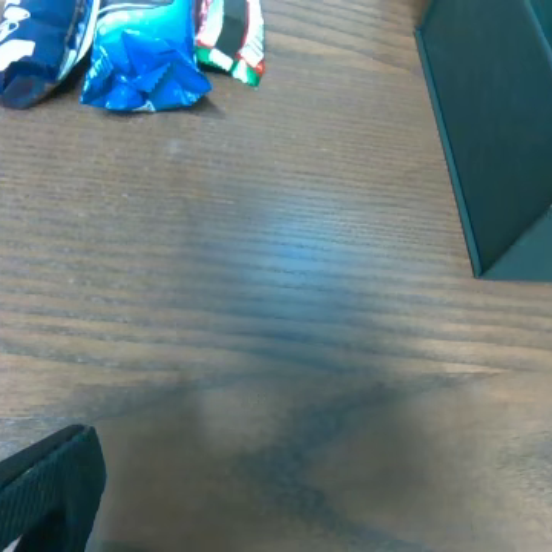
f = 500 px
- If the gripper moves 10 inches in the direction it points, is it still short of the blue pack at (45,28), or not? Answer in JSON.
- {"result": false}
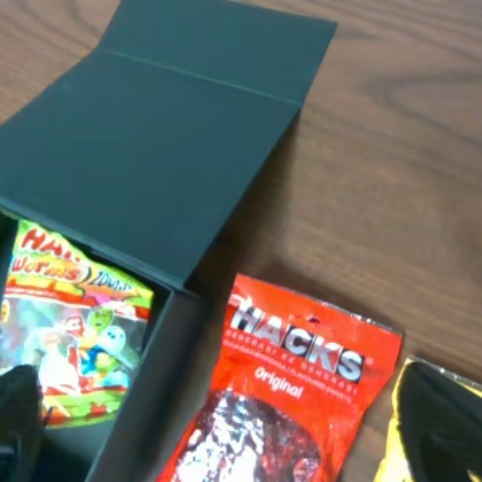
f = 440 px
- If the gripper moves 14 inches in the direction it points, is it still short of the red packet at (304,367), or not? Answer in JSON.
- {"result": false}
